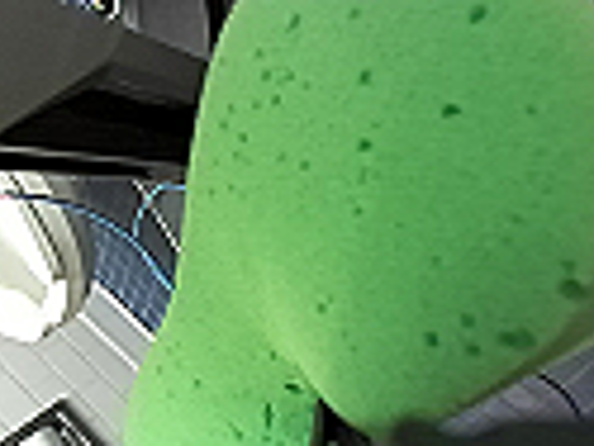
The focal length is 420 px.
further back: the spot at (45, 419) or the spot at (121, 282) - The spot at (121, 282).
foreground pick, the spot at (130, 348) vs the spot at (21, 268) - The spot at (21, 268).
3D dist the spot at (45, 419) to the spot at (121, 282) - 39.2 cm.
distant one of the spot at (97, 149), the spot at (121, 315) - The spot at (121, 315).
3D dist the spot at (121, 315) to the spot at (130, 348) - 12.1 cm.
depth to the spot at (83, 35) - 20.6 cm.
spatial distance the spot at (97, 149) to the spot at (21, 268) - 73.0 cm.
